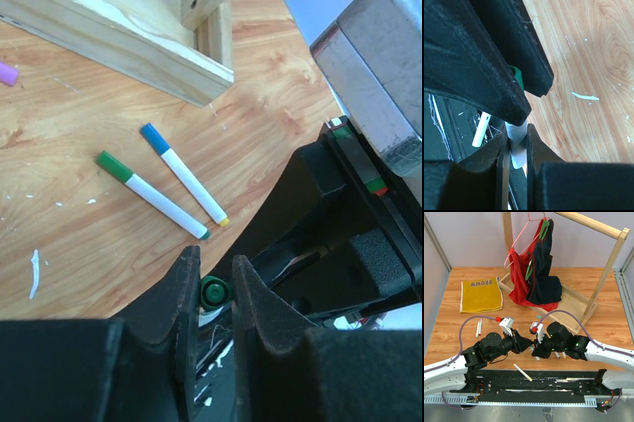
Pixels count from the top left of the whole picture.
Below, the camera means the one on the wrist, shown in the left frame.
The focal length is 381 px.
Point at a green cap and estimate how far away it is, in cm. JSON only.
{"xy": [215, 291], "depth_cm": 13.3}
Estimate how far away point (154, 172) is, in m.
0.351
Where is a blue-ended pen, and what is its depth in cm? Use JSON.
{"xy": [186, 172], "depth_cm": 36.2}
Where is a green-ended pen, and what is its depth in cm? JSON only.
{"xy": [152, 195], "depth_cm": 33.1}
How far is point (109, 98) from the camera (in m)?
0.340
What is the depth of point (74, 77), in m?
0.323
